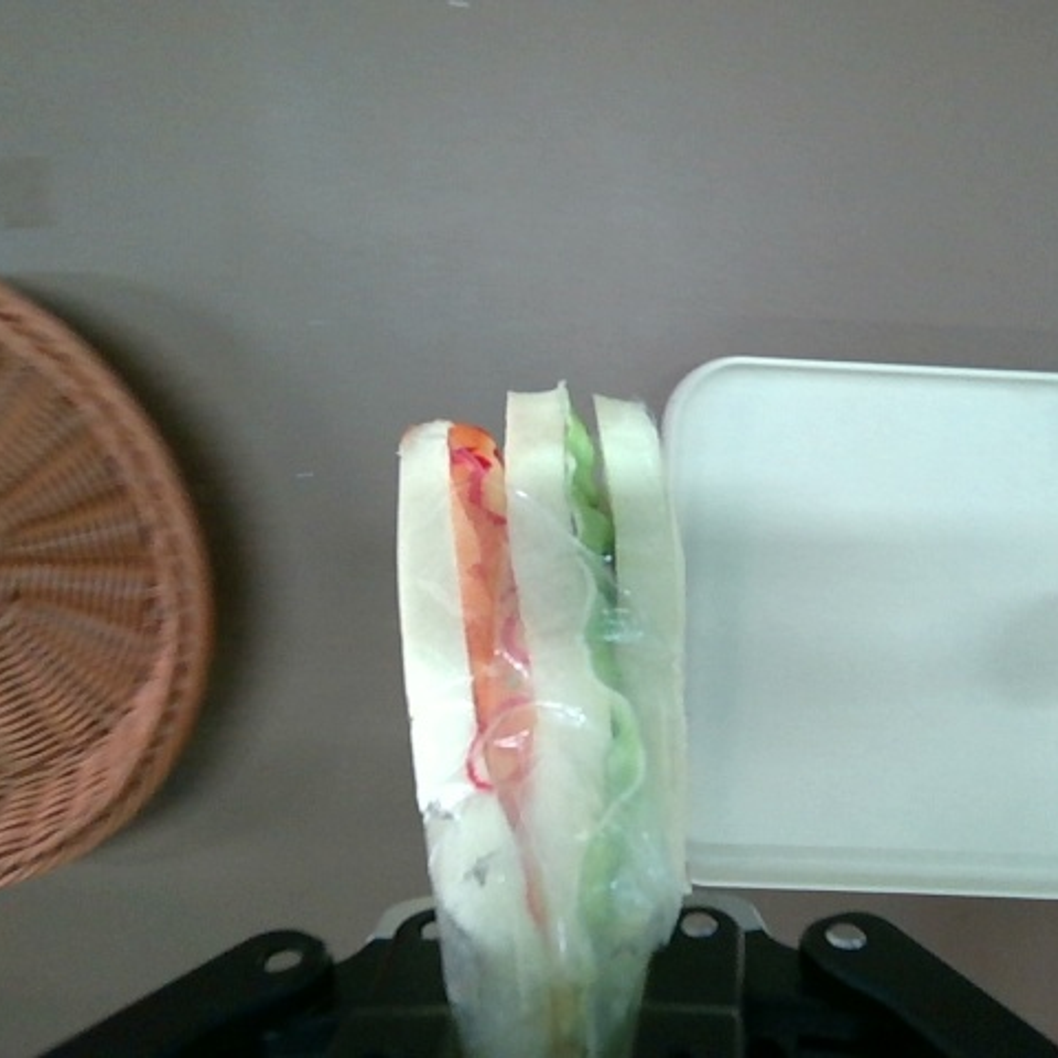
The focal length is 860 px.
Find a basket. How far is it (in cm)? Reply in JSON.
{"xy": [38, 598], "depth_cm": 40.5}
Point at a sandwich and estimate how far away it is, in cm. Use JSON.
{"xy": [545, 730], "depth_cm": 9.8}
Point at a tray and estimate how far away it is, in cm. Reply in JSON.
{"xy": [909, 620], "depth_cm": 41.9}
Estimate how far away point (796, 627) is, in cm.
42.0
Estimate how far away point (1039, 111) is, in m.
0.377
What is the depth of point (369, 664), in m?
0.425
